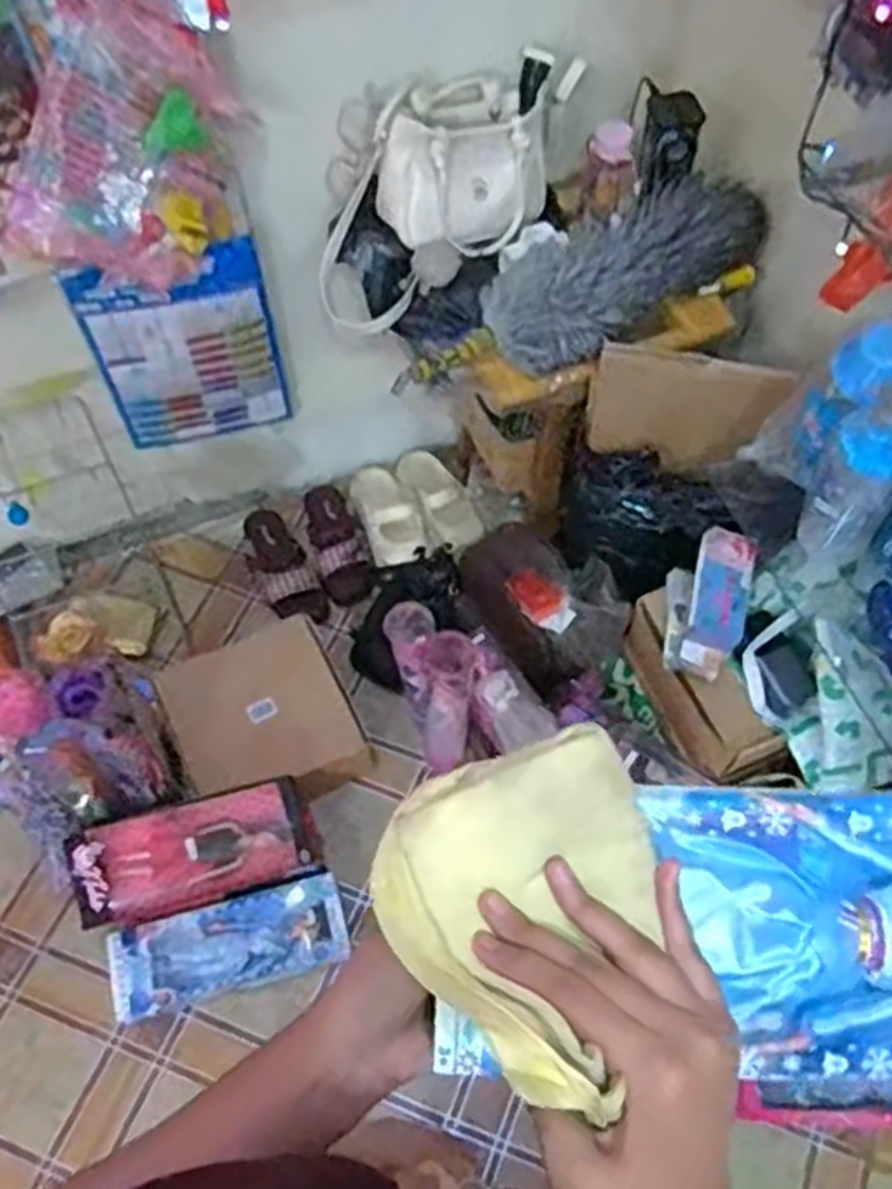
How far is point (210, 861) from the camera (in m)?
1.331
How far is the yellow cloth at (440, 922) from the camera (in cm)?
35.8
